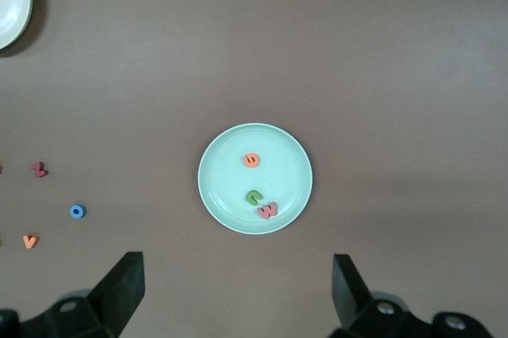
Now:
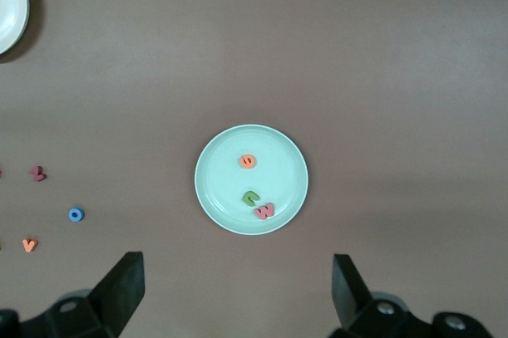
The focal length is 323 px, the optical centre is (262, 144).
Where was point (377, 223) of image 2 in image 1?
[381, 224]
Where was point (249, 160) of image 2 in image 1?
[252, 159]
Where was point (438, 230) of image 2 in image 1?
[441, 232]
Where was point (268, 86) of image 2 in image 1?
[274, 85]
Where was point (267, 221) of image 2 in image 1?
[270, 220]
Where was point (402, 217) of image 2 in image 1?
[406, 218]
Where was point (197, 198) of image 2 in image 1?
[200, 197]
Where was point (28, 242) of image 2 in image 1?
[29, 238]
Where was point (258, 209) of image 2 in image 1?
[262, 209]
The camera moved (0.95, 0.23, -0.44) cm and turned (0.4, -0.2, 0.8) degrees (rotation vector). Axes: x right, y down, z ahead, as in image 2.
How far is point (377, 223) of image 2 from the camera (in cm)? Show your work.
Match in image 1: (381, 224)
Lens distortion: small
Corrected for the turn = (381, 224) rotated by (-0.4, 0.2, -0.8) degrees = (384, 225)
Shift in x = 384 - 377 = 7 px, too small to triangulate
Estimated depth ≈ 59.0 cm
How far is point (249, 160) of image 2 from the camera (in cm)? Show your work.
Match in image 1: (252, 159)
Lens distortion: small
Corrected for the turn = (252, 159) rotated by (-0.4, 0.2, -0.8) degrees = (253, 161)
Shift in x = 253 - 249 = 4 px, too small to triangulate
Estimated depth ≈ 57.5 cm
